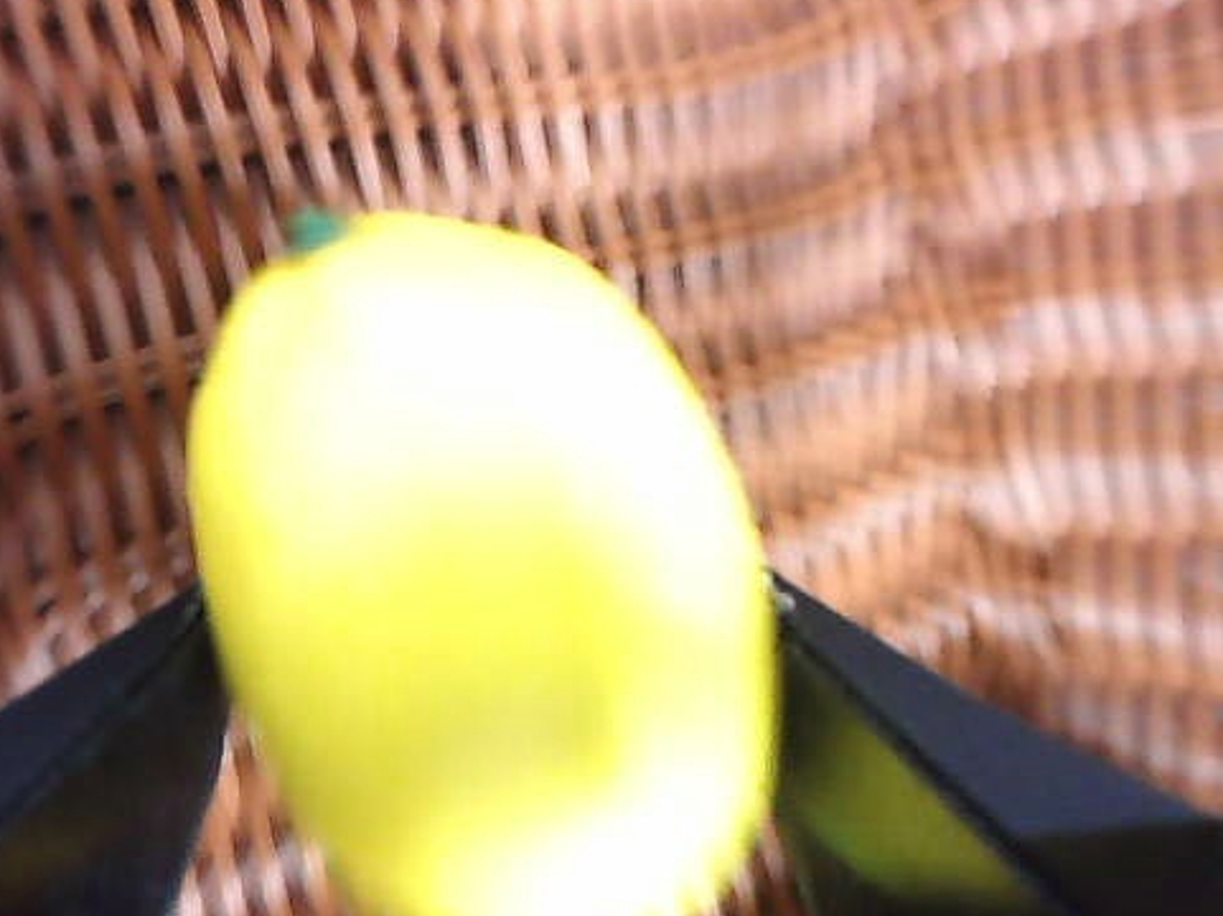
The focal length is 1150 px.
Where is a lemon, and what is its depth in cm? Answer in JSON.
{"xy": [484, 576], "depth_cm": 9.4}
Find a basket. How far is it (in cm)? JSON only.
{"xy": [931, 141], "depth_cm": 16.3}
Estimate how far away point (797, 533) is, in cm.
16.7
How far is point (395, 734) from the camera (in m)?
0.10
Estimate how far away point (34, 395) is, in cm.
14.1
